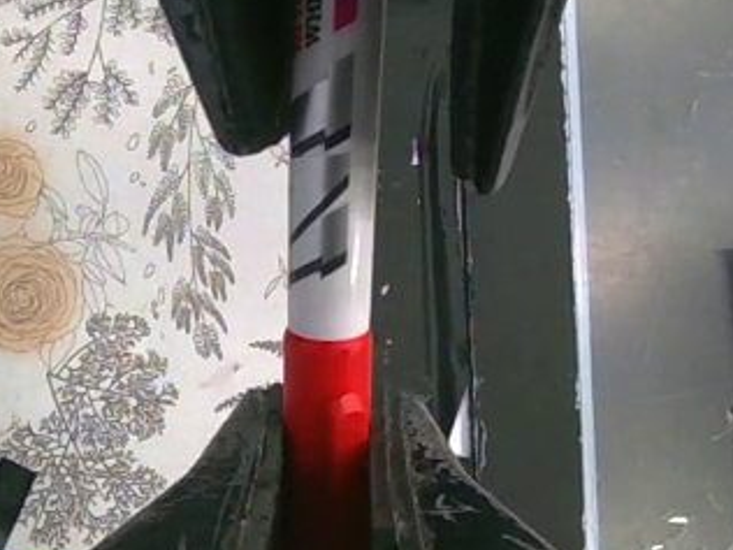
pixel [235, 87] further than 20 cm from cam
no

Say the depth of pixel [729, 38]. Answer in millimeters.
523 mm

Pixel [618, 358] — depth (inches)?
18.4 in

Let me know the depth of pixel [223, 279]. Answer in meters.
0.381 m

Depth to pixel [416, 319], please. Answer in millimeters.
419 mm

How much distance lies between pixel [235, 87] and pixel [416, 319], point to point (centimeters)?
31.8 cm

